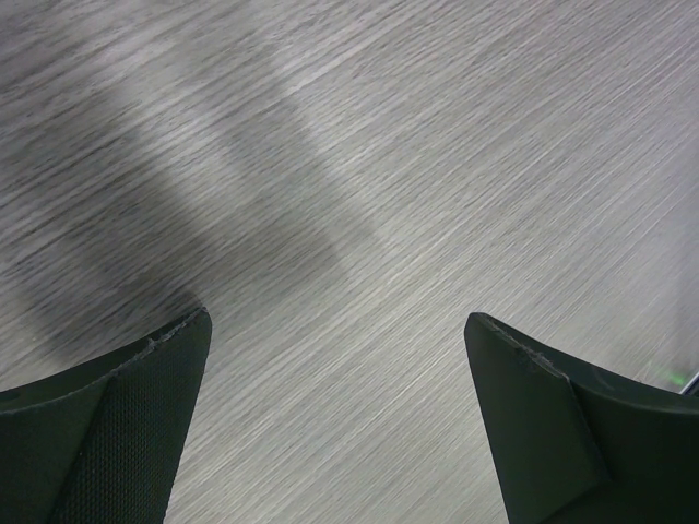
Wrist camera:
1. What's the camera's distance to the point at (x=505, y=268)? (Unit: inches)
9.1
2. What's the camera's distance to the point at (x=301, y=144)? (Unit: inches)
5.8
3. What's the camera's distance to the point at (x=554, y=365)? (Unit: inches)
3.7
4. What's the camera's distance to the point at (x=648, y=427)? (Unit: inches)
2.4
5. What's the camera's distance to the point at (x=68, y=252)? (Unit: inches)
4.8
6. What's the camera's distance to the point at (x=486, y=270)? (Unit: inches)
8.8
